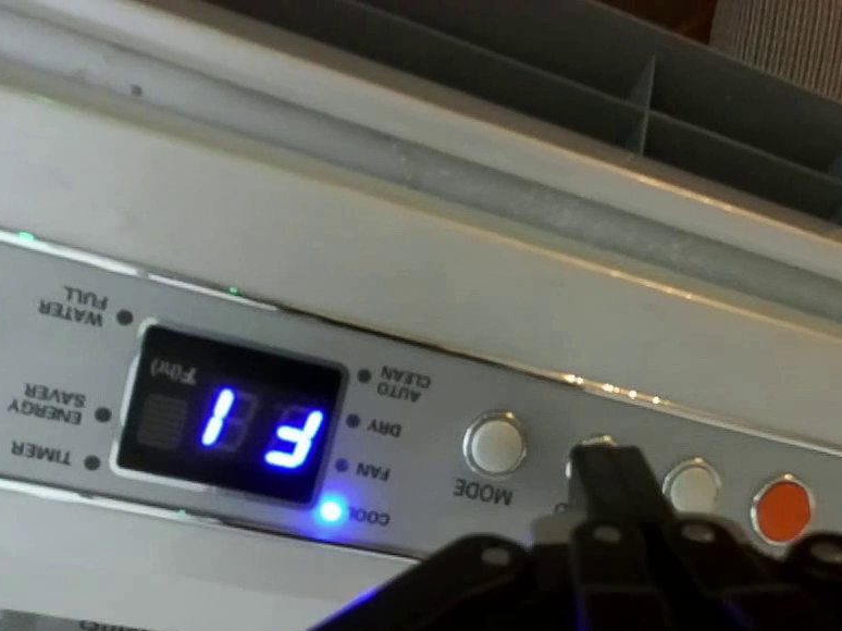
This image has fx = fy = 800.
Query: Width of the display please.
Result: 4.2cm.
Query: Depth of the orange button from the viewer?
Result: 20.2cm.
Query: How much distance separates the camera from the display?
Result: 16.7cm.
Query: What is the distance between the display @ (233, 404) and the orange button @ (784, 502), measured point to point?
Result: 13.6cm.
